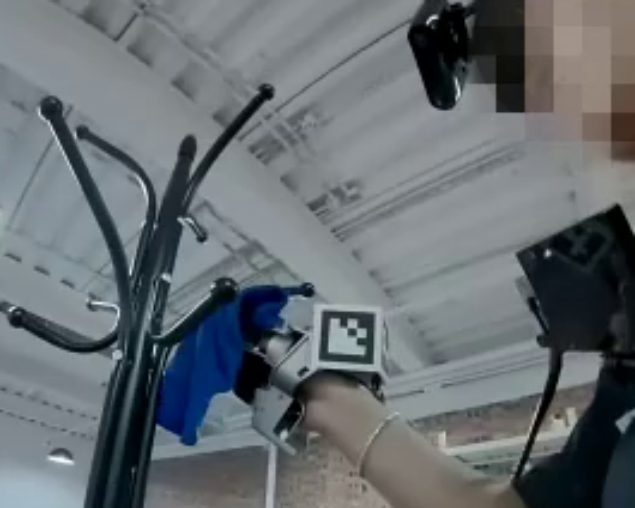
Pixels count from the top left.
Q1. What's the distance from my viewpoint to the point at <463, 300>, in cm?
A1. The camera is 306.1 cm from the point at <463, 300>.

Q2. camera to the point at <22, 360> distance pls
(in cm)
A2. Roughly 321.3 cm.

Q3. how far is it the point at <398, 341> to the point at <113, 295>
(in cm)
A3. I get 234.6 cm.

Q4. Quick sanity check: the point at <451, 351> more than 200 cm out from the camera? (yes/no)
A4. yes

